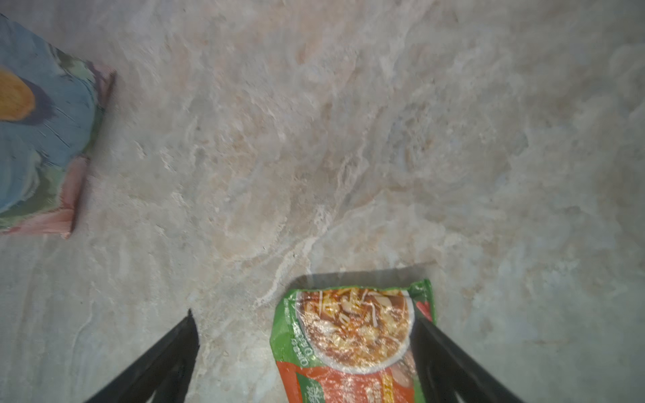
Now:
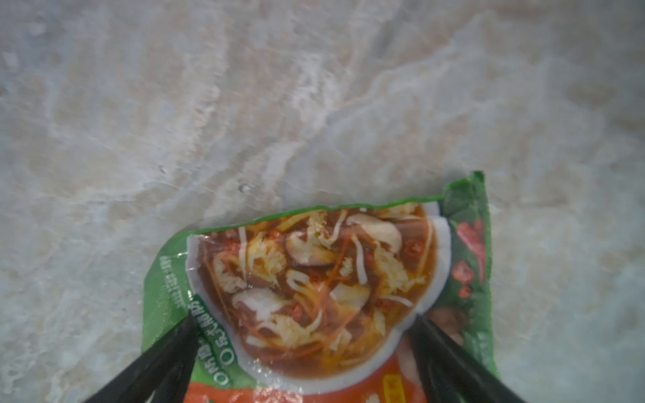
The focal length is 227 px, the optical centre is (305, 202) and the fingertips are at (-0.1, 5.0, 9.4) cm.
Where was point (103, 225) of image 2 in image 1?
[239, 270]
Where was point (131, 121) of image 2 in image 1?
[254, 229]
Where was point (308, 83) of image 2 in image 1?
[320, 215]
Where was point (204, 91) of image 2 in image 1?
[281, 219]
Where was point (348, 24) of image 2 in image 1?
[334, 195]
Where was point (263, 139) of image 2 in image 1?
[303, 236]
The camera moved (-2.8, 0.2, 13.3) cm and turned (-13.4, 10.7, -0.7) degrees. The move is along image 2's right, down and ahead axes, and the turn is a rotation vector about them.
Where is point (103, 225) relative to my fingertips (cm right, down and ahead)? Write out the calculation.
Same point in image 1: (239, 270)
Lens distortion: small
With the camera's turn undone = (239, 270) rotated by (13.4, -10.7, 0.7) degrees = (193, 217)
Parallax in x = 193 - 103 = 90 px
Pixels from centre = 193 - 305 = -112 px
Depth = (focal length × move right - pixels from centre × move ahead) / parallax = (227 × (-2.8) - (-112) × 13.3) / 90 = (-635.6 - (-1489.6)) / 90 = 854 / 90 = 9.5 cm
Right of the camera = (x - centre x) × depth / focal length = (103 - 305) × 9.5 / 227 = -8.5 cm
Down from the camera = (y - centre y) × depth / focal length = (225 - 202) × 9.5 / 227 = 1.0 cm
From the fingertips = (right, down, depth) - fingertips = (-8.5, 1.0, 9.5) - (-0.1, 5.0, 9.4) = (-8.4, -4.0, 0.1) cm
Is that point where the fingertips would close? no
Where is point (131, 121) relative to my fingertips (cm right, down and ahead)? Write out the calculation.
Same point in image 1: (254, 229)
Lens distortion: small
With the camera's turn undone = (254, 229) rotated by (13.4, -10.7, 0.7) degrees = (207, 175)
Parallax in x = 207 - 131 = 76 px
Pixels from centre = 207 - 305 = -98 px
Depth = (focal length × move right - pixels from centre × move ahead) / parallax = (227 × (-2.8) - (-98) × 13.3) / 76 = (-635.6 - (-1303.4)) / 76 = 667.8 / 76 = 8.8 cm
Right of the camera ≈ -6.7 cm
Down from the camera ≈ -2.9 cm
From the fingertips = (right, down, depth) - fingertips = (-6.7, -2.9, 8.8) - (-0.1, 5.0, 9.4) = (-6.6, -7.9, -0.6) cm
Is that point where the fingertips would close? no
